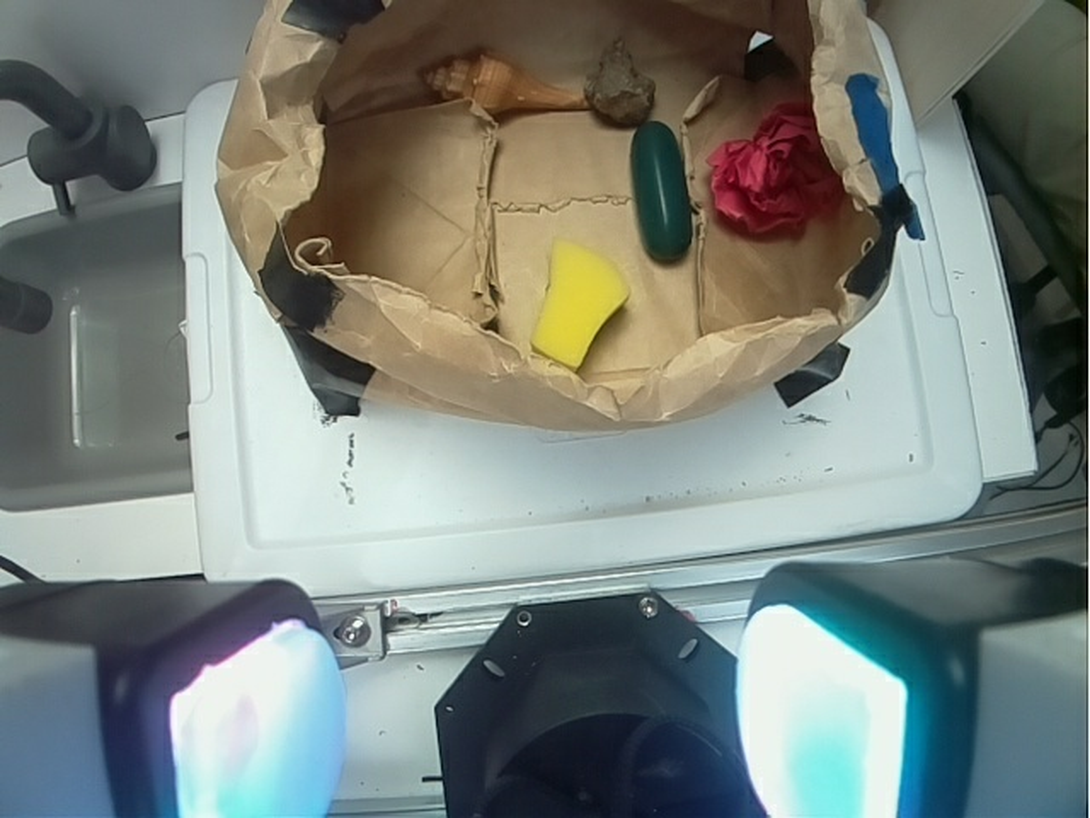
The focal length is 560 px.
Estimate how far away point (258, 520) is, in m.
0.289
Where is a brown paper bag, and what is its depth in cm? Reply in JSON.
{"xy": [426, 348], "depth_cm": 16.6}
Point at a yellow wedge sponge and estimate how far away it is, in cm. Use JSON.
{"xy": [578, 304], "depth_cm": 26.3}
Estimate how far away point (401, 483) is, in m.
0.288
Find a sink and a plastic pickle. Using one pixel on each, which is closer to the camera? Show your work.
Sink: pixel (86, 358), depth ≈ 38.0 cm
Plastic pickle: pixel (659, 190), depth ≈ 27.7 cm
Compare the depths: 27.7 < 38.0
Answer: plastic pickle
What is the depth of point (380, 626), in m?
0.277
